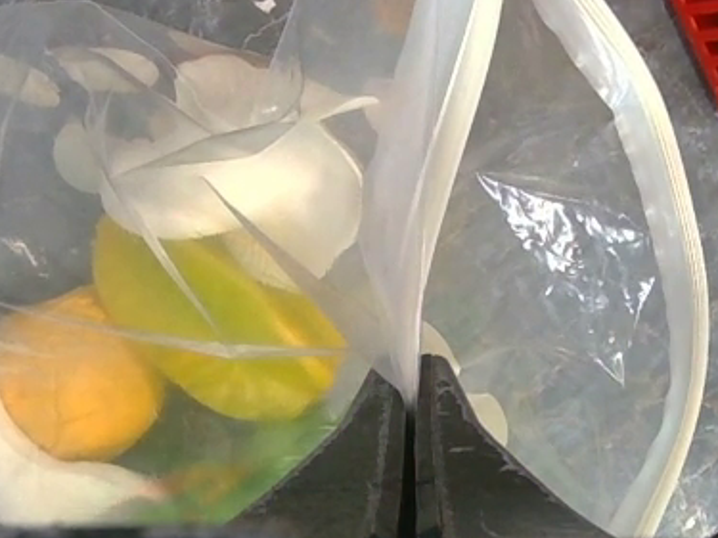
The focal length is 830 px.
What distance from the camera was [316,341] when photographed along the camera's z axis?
0.288 m

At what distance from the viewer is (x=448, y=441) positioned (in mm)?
101

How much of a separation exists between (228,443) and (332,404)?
4.3 centimetres

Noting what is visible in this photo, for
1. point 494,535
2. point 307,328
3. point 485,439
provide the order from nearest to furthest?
point 494,535 < point 485,439 < point 307,328

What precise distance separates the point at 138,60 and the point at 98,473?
0.154 metres

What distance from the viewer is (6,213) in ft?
1.035

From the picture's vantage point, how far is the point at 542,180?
1.307 feet

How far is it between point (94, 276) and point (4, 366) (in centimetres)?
4.3

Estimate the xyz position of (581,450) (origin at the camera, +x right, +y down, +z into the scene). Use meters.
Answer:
(0.115, 0.094, 0.421)

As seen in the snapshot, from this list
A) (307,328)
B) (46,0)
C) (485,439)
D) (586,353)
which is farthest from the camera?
(586,353)

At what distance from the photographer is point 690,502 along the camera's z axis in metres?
0.444

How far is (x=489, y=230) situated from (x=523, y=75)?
7.5 cm

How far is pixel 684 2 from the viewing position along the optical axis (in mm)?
389

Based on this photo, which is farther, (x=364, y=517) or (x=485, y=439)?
(x=485, y=439)

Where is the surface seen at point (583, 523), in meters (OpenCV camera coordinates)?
(0.021, 0.024, 0.076)

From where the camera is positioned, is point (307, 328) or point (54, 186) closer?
point (307, 328)

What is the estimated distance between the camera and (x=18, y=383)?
0.297 m

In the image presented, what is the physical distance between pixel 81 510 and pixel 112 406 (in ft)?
0.116

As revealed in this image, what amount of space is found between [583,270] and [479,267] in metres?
0.056

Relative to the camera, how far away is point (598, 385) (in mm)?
421

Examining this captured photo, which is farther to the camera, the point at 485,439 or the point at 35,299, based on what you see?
the point at 35,299

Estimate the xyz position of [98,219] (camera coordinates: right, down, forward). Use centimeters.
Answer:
(-9.6, -1.9, 31.6)

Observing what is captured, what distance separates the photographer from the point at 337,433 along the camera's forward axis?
106mm
